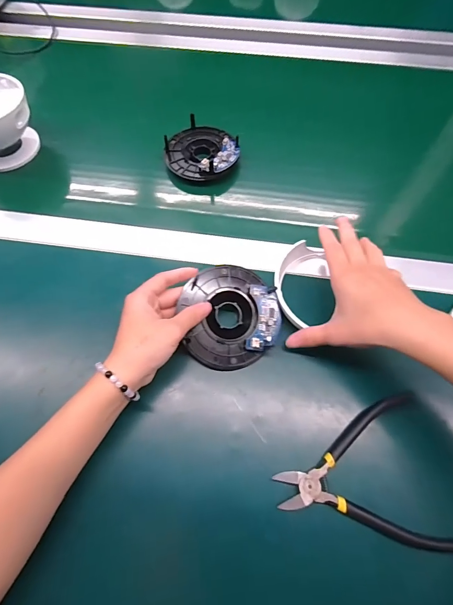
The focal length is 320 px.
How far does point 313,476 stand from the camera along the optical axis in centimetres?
28.4

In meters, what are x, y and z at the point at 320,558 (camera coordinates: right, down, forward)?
(0.073, 0.199, 0.269)

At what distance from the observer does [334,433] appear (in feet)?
1.003

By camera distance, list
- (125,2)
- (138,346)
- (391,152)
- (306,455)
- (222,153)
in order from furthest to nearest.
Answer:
(125,2)
(391,152)
(222,153)
(306,455)
(138,346)

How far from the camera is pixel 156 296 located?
1.016 ft

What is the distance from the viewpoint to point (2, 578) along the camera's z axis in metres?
0.237

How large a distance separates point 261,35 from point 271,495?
849 millimetres

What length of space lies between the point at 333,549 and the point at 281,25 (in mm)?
880

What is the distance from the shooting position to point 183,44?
2.211 feet

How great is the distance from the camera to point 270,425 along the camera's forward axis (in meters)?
0.309

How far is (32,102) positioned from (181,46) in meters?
0.425

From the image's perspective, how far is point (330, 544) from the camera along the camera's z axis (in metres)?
0.272

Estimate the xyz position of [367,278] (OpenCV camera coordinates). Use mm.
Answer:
(123, -22, 285)

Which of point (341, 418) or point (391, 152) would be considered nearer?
point (341, 418)

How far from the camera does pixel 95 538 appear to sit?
27.8 centimetres

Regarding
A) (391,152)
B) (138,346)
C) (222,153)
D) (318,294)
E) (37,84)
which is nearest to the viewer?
(138,346)

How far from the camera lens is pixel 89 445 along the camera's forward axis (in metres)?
0.270

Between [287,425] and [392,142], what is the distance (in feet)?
3.040

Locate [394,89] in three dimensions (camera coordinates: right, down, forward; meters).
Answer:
(0.434, -0.551, 0.808)

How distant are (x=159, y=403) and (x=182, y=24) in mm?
774

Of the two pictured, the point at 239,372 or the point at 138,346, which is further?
the point at 239,372

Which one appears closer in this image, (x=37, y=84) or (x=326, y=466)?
(x=326, y=466)

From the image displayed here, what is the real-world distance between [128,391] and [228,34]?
792 mm
